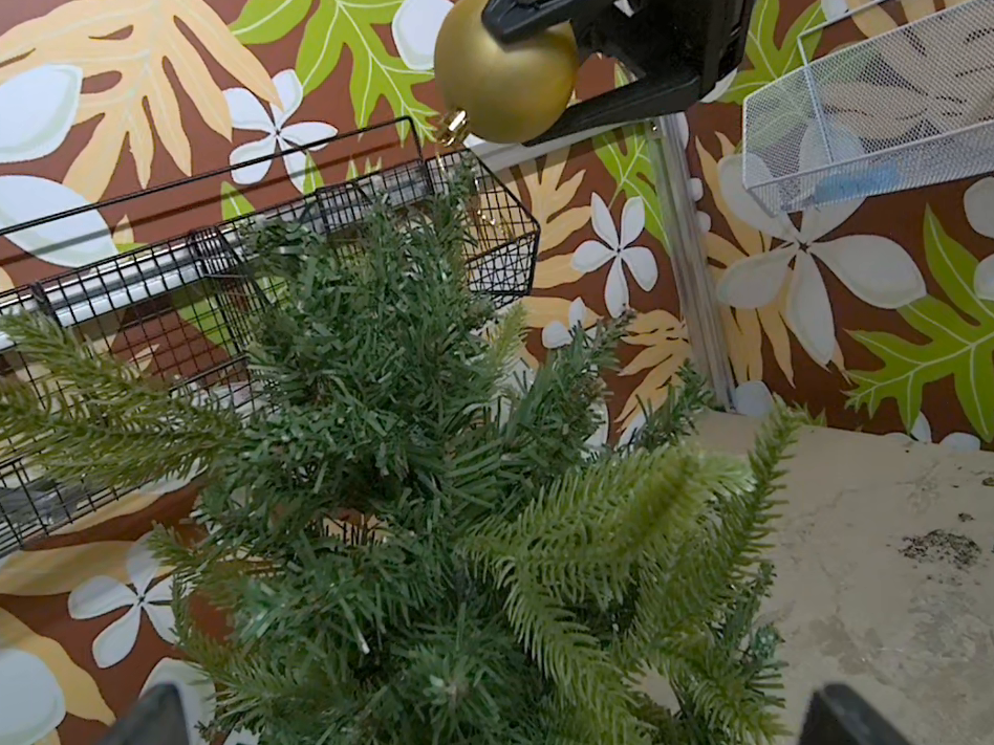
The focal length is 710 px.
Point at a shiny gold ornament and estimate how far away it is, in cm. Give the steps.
Pixel: (505, 85)
Opposite edges: (435, 62), (579, 62)
Size in the image = 579 - 435 = 144 px
Physical size: about 5.4 cm
Depth = focal length * physical size / size in the image = 710 * 5.4 / 144 = 26.6 cm
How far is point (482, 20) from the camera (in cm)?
25.3
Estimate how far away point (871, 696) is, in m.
0.469
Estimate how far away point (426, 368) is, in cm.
25.8
